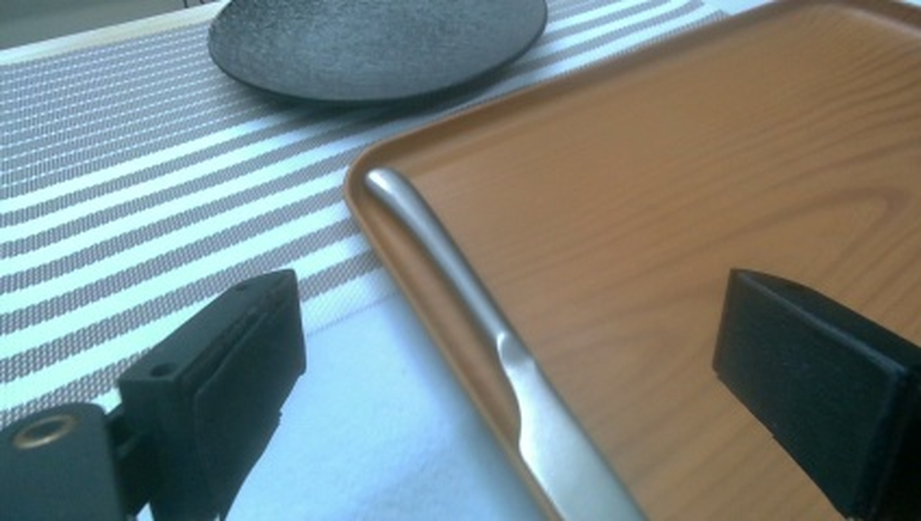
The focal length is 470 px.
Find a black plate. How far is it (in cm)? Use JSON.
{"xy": [333, 51], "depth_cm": 28.8}
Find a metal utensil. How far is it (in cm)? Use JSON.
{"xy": [587, 493], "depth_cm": 13.3}
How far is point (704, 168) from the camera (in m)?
0.223
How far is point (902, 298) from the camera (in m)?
0.175
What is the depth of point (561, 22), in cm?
32.0
